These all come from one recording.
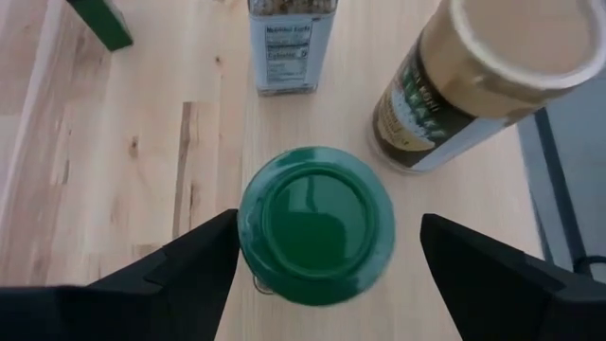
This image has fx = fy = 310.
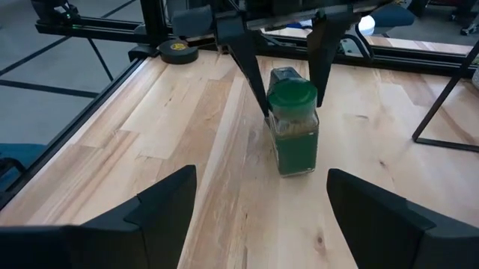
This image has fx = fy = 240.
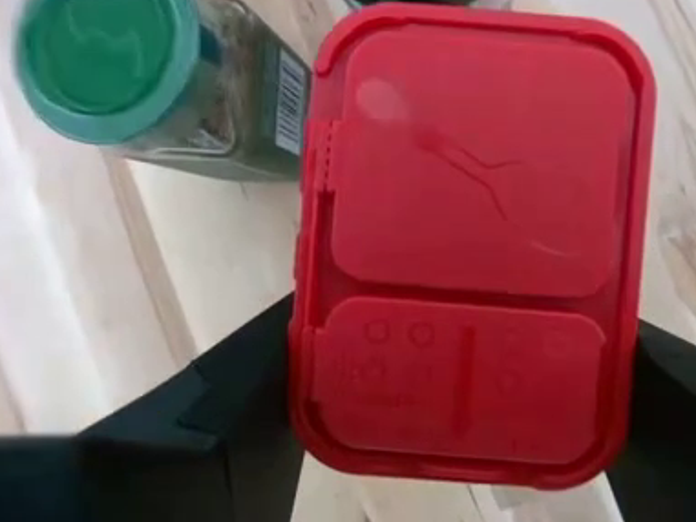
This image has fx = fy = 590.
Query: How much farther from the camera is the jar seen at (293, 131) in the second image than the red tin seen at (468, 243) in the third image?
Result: 15.1 cm
